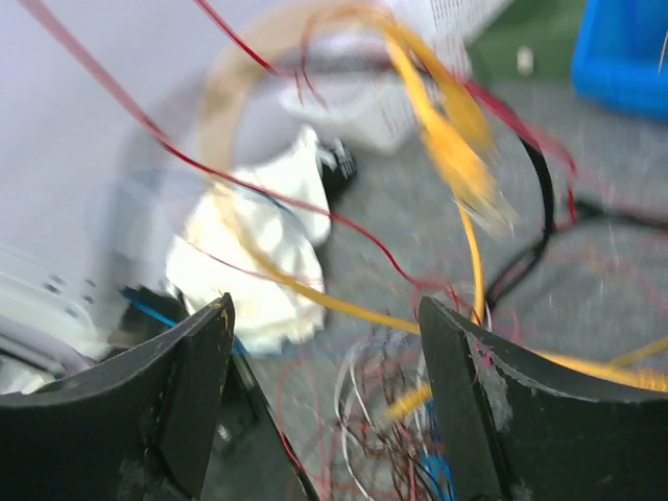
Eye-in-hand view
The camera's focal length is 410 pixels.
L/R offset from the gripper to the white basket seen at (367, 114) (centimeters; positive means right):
5.1
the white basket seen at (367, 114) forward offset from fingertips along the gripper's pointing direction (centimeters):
39.0
